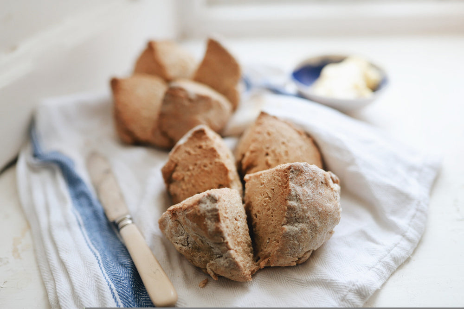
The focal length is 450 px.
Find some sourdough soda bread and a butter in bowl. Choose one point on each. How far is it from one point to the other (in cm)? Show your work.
Sourdough soda bread: pixel (177, 95), depth ≈ 43.5 cm
Butter in bowl: pixel (339, 81), depth ≈ 51.2 cm
Offset in the image plane ≈ 17.7 cm
Depth offset = 51.2 - 43.5 = 7.7 cm
Straight-line distance = sqrt(offset in the image plane^2 + depth offset^2) = sqrt(17.7^2 + 7.7^2) = 19.3 cm
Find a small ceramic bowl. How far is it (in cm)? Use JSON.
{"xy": [313, 73], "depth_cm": 56.9}
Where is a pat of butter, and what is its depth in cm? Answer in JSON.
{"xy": [347, 79], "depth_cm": 51.2}
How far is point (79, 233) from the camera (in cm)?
38.4
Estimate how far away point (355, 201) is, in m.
0.401
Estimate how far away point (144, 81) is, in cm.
47.5
